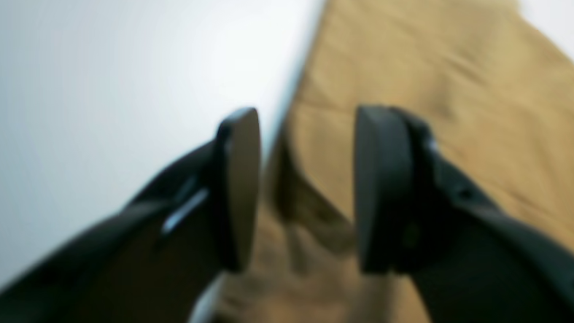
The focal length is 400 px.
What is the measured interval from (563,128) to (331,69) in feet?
0.837

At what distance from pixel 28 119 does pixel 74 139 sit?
0.064 ft

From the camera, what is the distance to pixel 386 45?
27.3 cm

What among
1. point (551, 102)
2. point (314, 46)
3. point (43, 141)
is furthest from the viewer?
point (551, 102)

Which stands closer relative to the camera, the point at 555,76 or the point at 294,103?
the point at 294,103

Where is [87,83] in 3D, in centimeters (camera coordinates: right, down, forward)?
(-9.2, -3.6, 18.9)

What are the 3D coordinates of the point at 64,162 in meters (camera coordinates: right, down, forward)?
(-0.096, 0.000, 0.179)

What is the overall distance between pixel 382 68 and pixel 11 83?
207 millimetres

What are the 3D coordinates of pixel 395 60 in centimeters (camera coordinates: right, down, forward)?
(7.7, -7.1, 27.4)

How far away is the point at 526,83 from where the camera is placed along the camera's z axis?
0.341 m

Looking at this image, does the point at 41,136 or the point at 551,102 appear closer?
the point at 41,136

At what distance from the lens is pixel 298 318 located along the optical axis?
209 mm

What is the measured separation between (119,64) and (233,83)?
5.7 centimetres

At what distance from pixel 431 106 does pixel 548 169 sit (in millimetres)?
142

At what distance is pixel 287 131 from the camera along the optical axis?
0.227 meters

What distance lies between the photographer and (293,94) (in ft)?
0.768

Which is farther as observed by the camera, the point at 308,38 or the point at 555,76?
the point at 555,76

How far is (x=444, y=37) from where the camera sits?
0.988ft

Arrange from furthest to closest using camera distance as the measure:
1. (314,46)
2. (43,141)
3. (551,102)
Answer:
(551,102)
(314,46)
(43,141)

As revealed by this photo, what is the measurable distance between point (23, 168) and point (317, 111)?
0.147 meters

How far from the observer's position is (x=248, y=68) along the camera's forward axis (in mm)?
225

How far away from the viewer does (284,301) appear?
0.208 metres

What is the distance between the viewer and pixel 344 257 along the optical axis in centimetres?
22.6
